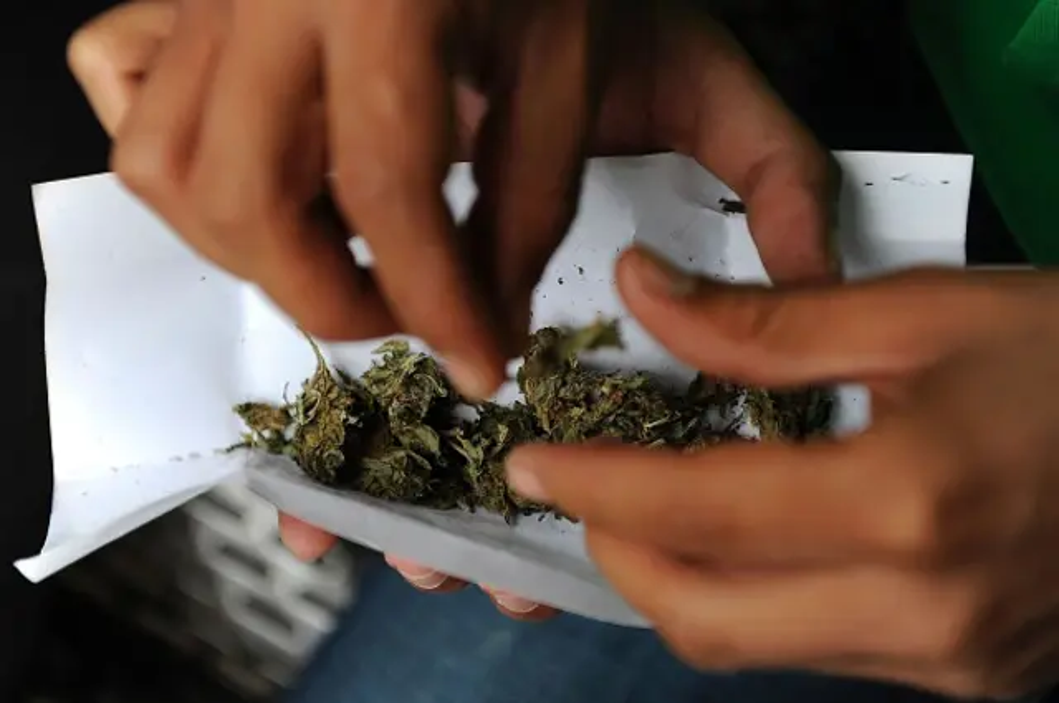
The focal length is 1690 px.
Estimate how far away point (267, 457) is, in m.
0.338
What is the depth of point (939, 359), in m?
0.218
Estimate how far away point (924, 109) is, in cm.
39.3
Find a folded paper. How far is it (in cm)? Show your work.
Location: (235, 351)
Edge pixels: (50, 417), (963, 245)
Span in pixels = √((963 − 50)² + (417 − 245)²) = 929 px
Physical span ≈ 18.5 cm
Depth = focal length × physical span / span in pixels = 1690 × 18.5 / 929 = 33.7 cm
